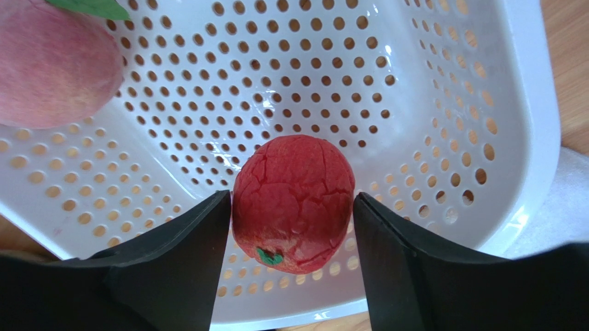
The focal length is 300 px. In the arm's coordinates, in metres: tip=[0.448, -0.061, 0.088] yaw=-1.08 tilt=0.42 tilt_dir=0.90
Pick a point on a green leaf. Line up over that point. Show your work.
Green leaf: pixel (115, 13)
Going straight down, the gripper lands at: (289, 198)
Offset right in the picture ≈ -0.106 m
Offset up in the picture ≈ 0.084 m
Picture right, in the arm's axes = (cos(yaw), sin(yaw)) = (cos(-1.08), sin(-1.08)) = (0.471, -0.882)
Picture up, in the arm's axes = (-sin(yaw), cos(yaw)) = (0.882, 0.471)
Move = offset right * picture right + offset up * picture up = -0.106 * (0.471, -0.882) + 0.084 * (0.882, 0.471) = (0.024, 0.133) m
Goal = tip + move = (0.448, -0.061) + (0.024, 0.133) = (0.472, 0.072) m
Length of the move = sqrt(0.024^2 + 0.133^2) = 0.135 m
Lined up before the move (within 0.02 m)? 0.135 >= 0.02, so no
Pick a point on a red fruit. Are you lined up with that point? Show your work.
Red fruit: pixel (295, 183)
Going straight down, the gripper lands at: (289, 198)
Offset right in the picture ≈ 0.006 m
Offset up in the picture ≈ 0.020 m
Picture right, in the arm's axes = (cos(yaw), sin(yaw)) = (cos(-1.08), sin(-1.08)) = (0.471, -0.882)
Picture up, in the arm's axes = (-sin(yaw), cos(yaw)) = (0.882, 0.471)
Move = offset right * picture right + offset up * picture up = 0.006 * (0.471, -0.882) + 0.020 * (0.882, 0.471) = (0.020, 0.004) m
Goal = tip + move = (0.448, -0.061) + (0.020, 0.004) = (0.468, -0.057) m
Length of the move = sqrt(0.020^2 + 0.004^2) = 0.02040 m
Lined up (within 0.02 m)? 0.02040 >= 0.02, so no
